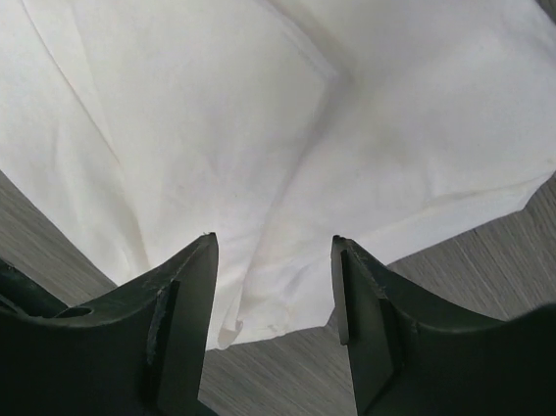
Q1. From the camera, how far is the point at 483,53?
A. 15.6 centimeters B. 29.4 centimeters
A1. A

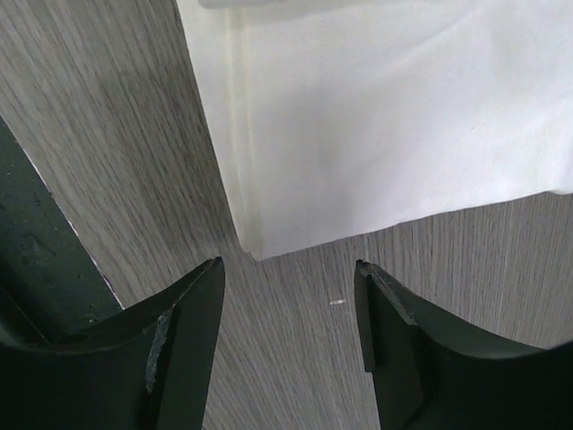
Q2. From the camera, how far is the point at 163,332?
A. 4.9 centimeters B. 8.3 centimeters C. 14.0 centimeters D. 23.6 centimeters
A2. B

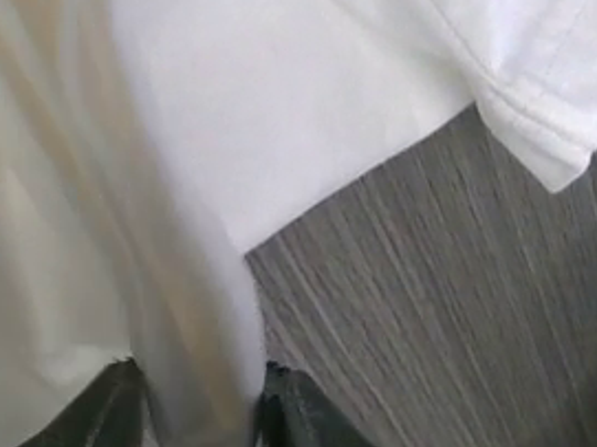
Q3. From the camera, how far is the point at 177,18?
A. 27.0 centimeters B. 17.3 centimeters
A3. B

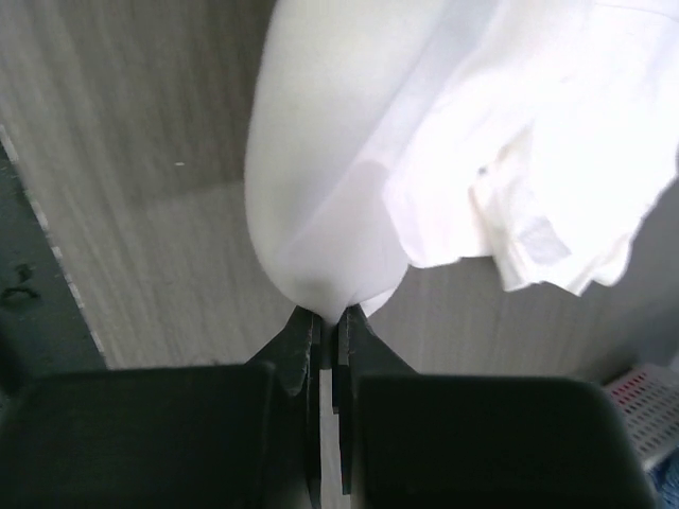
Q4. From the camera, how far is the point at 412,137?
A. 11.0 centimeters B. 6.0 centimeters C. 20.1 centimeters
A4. C

